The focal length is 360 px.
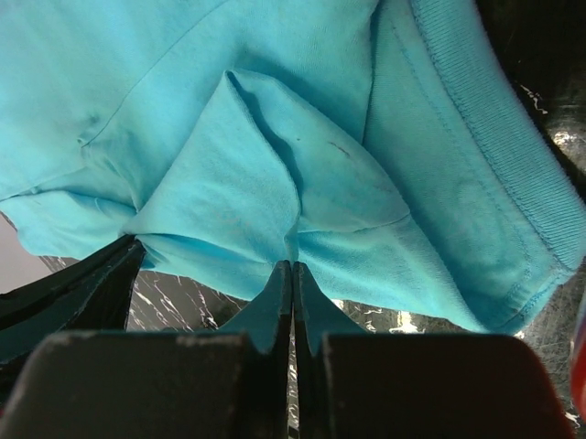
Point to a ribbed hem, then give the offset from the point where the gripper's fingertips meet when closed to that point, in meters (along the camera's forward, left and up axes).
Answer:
(494,155), offset (-0.036, -0.065, 0.041)

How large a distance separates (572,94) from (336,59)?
2.68 inches

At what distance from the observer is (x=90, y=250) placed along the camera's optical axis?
1.315 ft

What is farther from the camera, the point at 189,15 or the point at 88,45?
the point at 88,45

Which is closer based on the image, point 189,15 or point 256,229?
point 189,15

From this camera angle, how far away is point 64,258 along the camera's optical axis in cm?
51.6

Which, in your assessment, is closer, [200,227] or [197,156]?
[197,156]

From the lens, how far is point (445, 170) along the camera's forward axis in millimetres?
125

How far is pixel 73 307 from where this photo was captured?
0.649 feet

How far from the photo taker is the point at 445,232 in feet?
0.461

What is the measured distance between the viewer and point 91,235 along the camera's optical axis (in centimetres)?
36.9

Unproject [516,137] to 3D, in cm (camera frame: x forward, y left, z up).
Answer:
(10.8, -6.7, 2.6)

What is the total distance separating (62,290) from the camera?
0.668 ft

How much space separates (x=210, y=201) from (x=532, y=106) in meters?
0.135

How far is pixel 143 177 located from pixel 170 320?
0.885 feet

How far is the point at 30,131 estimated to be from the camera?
0.279 m

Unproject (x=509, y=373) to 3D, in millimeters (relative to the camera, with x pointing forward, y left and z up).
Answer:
(32, -19, -13)

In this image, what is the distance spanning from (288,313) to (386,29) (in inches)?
3.39
